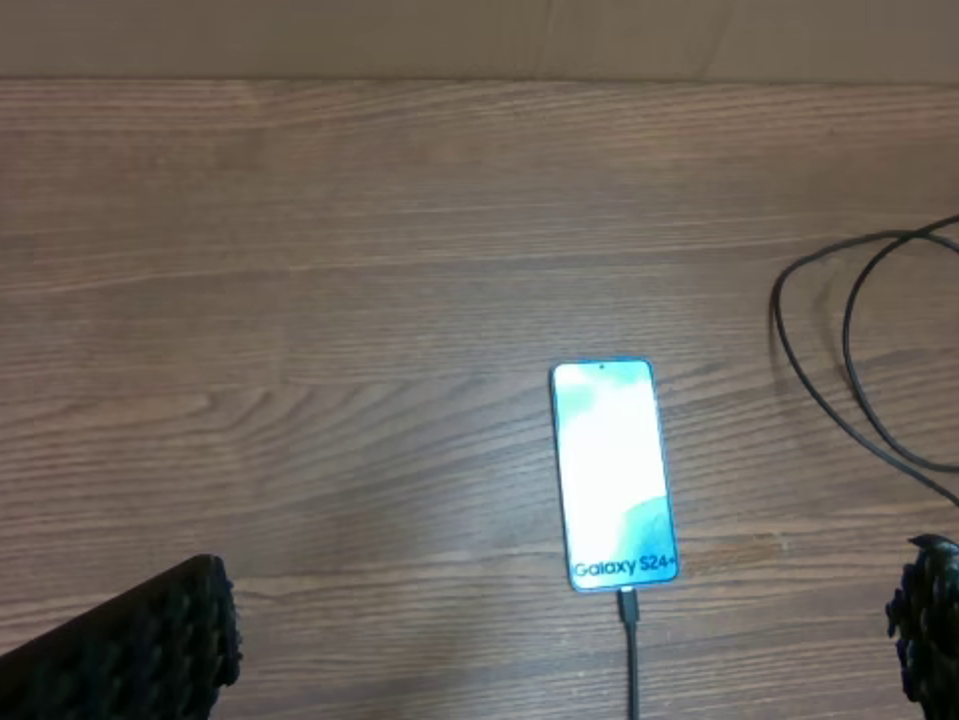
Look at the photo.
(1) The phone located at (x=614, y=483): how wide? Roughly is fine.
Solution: 3 inches.
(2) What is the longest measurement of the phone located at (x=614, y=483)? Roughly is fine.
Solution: 6 inches.
